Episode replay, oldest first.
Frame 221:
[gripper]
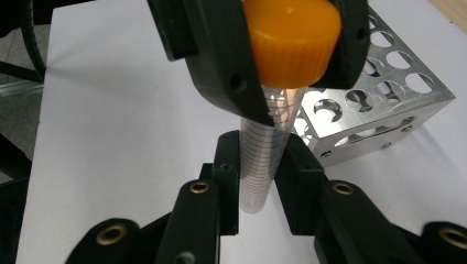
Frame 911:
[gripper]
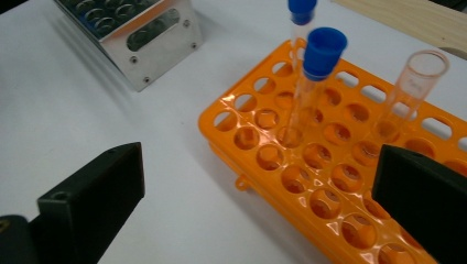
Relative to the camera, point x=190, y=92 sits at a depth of 27 centimetres.
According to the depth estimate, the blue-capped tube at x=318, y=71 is 11 centimetres from the camera.
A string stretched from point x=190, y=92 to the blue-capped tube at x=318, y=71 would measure 18 centimetres.
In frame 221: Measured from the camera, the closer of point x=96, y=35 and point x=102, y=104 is point x=102, y=104.
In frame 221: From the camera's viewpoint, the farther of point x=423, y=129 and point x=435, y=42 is point x=435, y=42.
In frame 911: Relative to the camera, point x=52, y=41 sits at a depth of 35 centimetres.
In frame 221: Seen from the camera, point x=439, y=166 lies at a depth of 21 centimetres.
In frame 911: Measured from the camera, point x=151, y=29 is 25 centimetres away.
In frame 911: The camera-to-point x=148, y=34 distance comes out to 25 centimetres.
